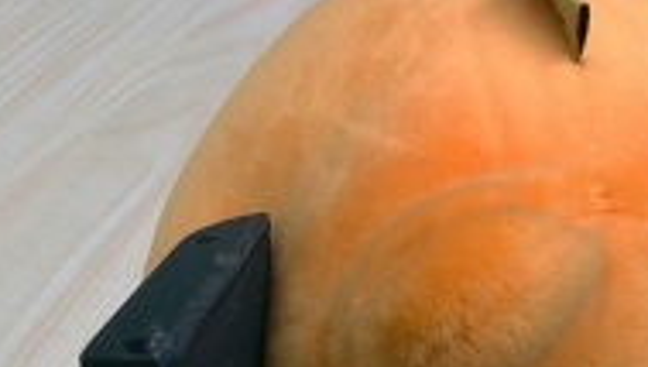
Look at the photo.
Estimate how far the spot at pixel column 464, row 162 lies from the spot at pixel column 546, row 252 in the physical scene.
0.6 in
Please tell me the depth of the spot at pixel column 399, row 53 as seen from the camera.
3.6 in
Which one is deeper in the image, the spot at pixel column 204, row 97 or the spot at pixel column 546, row 252?
The spot at pixel column 204, row 97
How far does the camera sit from the spot at pixel column 217, row 279?
3.0 in
What depth does the camera see the spot at pixel column 495, row 18 at?
3.5 in
the depth at the spot at pixel column 248, row 193?
3.8 in
How far is the spot at pixel column 217, row 279 located from the spot at pixel column 495, row 18?
1.8 in
I want to know how far the spot at pixel column 464, row 162 is from the camera.
3.1 in
